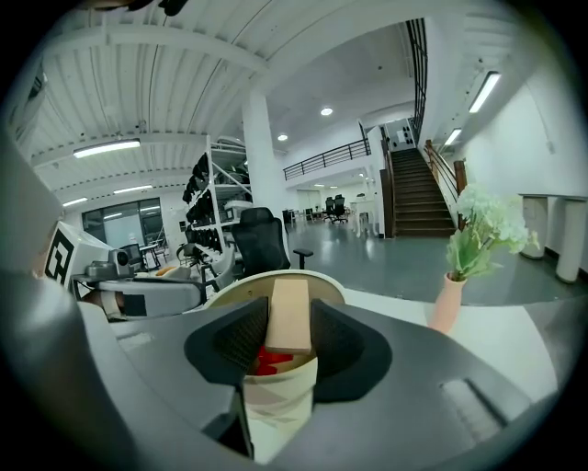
further back: the surface at column 254, row 294 or the surface at column 206, row 208: the surface at column 206, row 208
further back: the surface at column 328, row 258 or the surface at column 254, row 162: the surface at column 328, row 258
further back: the surface at column 230, row 212 or the surface at column 163, row 193: the surface at column 163, row 193
distance from camera to the surface at column 373, row 124: 419 cm
distance the surface at column 254, row 294 to the surface at column 373, row 124: 670 cm
